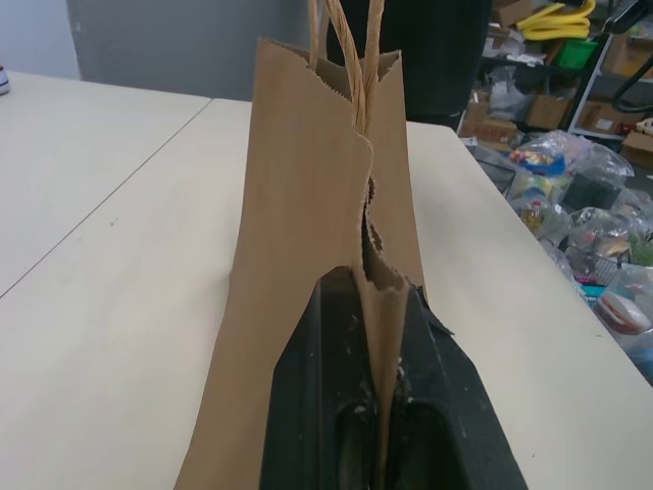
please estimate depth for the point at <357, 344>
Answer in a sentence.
It's 6.5 cm away.
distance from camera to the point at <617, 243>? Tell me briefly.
121.8 cm.
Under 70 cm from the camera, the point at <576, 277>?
no
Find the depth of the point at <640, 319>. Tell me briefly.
About 93.1 cm from the camera.
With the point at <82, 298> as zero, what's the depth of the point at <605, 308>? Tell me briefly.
Looks like 75.7 cm.
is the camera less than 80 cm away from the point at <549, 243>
no
